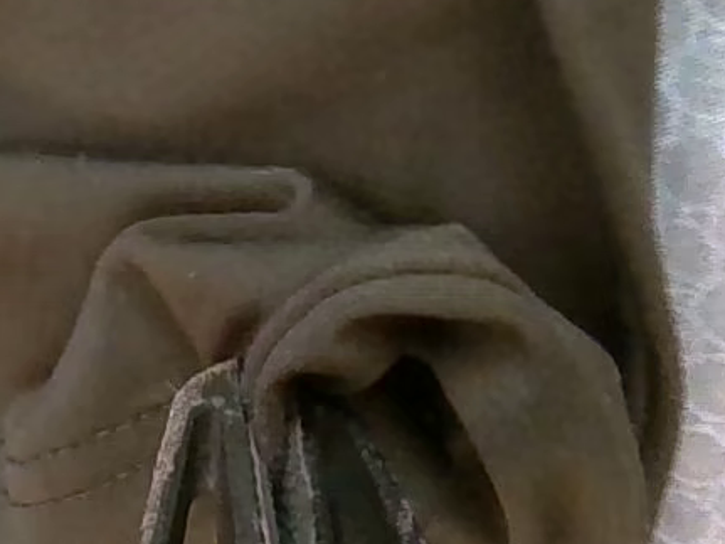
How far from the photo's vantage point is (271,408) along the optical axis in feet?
0.383

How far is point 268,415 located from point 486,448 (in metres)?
0.025

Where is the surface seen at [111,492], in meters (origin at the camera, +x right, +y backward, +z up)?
(-0.036, -0.151, -0.032)

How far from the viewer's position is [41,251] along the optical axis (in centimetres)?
13.9

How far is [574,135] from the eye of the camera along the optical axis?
0.128 meters

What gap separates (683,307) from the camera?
0.131 meters

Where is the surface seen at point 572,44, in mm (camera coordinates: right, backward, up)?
(21, -120, 23)

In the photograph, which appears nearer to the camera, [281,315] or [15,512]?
[281,315]

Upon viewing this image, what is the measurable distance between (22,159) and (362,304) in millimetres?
51

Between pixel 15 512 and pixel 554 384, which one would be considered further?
pixel 15 512

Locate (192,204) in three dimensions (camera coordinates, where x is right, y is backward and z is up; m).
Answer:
(-0.021, -0.130, 0.008)

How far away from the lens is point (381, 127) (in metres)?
0.131

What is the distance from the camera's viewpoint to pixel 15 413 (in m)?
0.151

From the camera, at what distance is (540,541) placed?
129mm

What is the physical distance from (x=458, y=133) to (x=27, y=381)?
69 mm

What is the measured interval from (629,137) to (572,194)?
0.036 ft

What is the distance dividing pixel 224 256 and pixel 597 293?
0.141 ft

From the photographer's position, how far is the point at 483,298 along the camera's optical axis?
0.376 ft

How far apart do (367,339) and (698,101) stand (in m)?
0.043

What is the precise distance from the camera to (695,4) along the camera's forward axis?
0.400 feet
